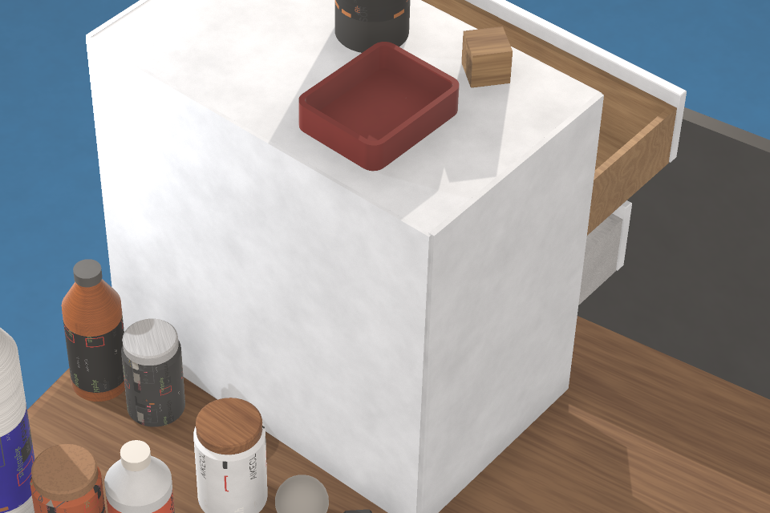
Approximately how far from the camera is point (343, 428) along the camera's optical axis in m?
2.138

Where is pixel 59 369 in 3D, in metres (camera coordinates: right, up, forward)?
(-0.572, -0.200, 3.580)

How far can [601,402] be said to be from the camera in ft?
7.518

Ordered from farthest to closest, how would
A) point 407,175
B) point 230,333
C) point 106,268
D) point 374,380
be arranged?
1. point 106,268
2. point 230,333
3. point 374,380
4. point 407,175

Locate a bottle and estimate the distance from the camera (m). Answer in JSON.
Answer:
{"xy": [94, 334], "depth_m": 2.204}

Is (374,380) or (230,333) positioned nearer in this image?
(374,380)

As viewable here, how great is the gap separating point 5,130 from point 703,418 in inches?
83.79

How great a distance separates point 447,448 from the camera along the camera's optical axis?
6.927 feet

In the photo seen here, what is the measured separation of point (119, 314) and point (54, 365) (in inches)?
55.46

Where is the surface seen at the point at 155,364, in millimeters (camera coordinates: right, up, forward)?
(-246, -116, 2180)

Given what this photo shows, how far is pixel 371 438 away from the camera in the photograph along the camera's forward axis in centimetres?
211.3

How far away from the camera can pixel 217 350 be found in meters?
2.225

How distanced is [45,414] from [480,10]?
670 millimetres

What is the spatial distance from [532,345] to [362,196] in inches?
13.95

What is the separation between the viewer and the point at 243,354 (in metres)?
2.193

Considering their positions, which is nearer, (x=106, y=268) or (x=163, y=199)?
(x=163, y=199)

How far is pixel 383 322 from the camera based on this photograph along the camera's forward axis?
6.500 ft

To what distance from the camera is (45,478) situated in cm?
202.1
